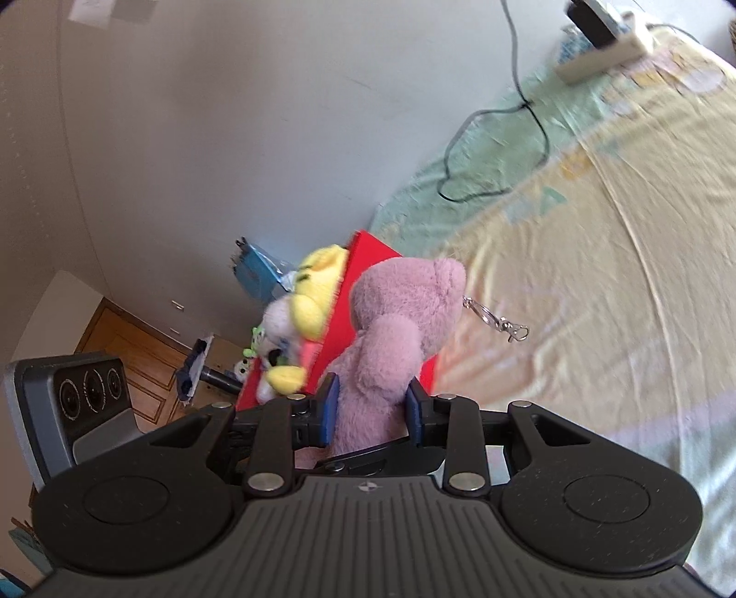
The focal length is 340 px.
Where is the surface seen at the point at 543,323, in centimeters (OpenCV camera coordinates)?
(14.1, 1.9, 25.4)

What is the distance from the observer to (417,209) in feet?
2.059

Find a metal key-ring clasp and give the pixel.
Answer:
(497, 320)

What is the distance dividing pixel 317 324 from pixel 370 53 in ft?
1.784

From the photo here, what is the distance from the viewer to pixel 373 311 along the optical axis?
154 millimetres

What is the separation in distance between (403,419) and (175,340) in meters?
2.836

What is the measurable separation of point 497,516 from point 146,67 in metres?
1.046

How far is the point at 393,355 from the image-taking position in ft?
0.423

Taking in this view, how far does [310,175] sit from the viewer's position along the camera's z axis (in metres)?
0.832

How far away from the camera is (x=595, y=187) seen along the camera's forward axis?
261mm

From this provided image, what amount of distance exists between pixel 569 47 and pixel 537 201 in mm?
283

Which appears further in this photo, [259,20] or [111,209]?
[111,209]

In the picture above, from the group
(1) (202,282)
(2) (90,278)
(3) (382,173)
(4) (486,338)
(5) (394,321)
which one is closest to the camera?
(5) (394,321)

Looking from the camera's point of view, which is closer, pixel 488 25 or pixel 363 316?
pixel 363 316

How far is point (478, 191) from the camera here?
45.7cm

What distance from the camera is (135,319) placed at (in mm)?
2345

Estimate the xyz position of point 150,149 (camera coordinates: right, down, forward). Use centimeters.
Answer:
(-69.6, -47.5, 84.9)

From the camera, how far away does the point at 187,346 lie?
2475 millimetres
